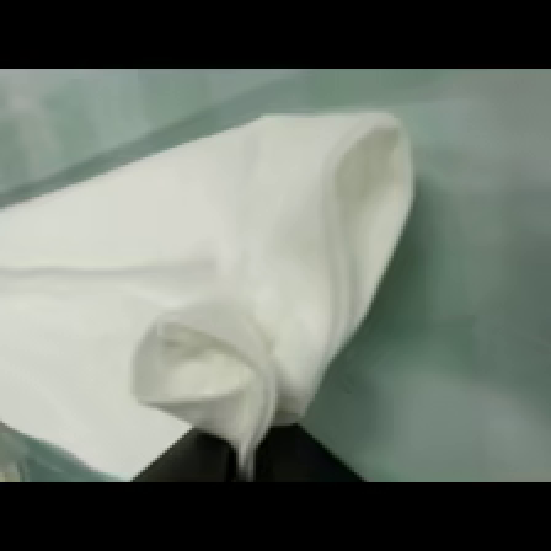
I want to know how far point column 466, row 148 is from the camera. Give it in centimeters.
13.7 cm from the camera.
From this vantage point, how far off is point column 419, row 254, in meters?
0.154 m from the camera.
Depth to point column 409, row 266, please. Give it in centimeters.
Roughly 15.7 cm from the viewpoint.
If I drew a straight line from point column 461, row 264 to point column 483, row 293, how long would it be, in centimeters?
I'd say 0.9 cm.
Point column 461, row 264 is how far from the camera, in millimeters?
I'd estimate 147 mm.
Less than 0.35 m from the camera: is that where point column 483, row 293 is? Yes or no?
Yes
